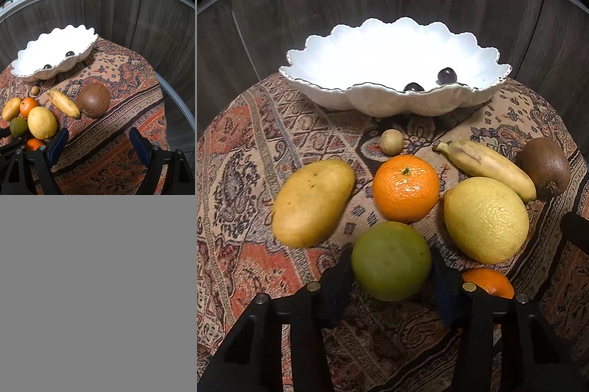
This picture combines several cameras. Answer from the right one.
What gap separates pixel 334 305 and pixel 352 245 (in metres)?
0.067

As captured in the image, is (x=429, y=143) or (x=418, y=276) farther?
(x=429, y=143)

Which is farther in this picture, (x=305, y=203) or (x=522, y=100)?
(x=522, y=100)

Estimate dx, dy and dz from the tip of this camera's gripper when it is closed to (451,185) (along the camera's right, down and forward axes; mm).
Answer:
(51, -50, 25)

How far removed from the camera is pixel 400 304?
0.111m

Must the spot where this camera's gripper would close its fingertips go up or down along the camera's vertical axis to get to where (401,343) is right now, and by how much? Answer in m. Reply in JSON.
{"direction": "down", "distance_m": 0.060}

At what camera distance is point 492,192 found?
9.7cm

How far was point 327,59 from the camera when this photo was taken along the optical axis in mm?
211

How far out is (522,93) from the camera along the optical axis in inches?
9.17

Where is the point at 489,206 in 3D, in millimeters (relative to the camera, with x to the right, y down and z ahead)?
(54, 6, 94)

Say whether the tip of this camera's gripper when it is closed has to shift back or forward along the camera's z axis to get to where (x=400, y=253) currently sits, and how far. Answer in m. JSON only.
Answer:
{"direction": "back", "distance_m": 0.040}

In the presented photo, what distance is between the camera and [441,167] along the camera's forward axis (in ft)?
0.528

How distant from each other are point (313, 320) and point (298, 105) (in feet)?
0.805

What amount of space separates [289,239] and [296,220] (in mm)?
14

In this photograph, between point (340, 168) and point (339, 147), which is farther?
point (339, 147)

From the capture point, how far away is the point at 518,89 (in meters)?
0.241

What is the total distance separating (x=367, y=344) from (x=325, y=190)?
113 mm

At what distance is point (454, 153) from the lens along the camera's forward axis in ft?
0.501

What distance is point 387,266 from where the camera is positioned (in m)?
0.085

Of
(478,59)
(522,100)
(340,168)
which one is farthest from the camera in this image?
(522,100)

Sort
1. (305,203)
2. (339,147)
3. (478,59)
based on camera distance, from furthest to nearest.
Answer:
(478,59)
(339,147)
(305,203)

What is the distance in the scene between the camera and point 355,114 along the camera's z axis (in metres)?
0.193

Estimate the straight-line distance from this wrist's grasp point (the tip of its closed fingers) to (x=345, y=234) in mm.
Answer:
37

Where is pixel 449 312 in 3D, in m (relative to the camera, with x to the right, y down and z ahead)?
(0.023, 0.047, 0.062)

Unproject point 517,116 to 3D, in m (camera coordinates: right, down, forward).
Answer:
(0.172, -0.112, 0.196)

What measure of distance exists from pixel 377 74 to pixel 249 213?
23.7 cm

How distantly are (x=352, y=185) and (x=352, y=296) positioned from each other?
0.267 feet
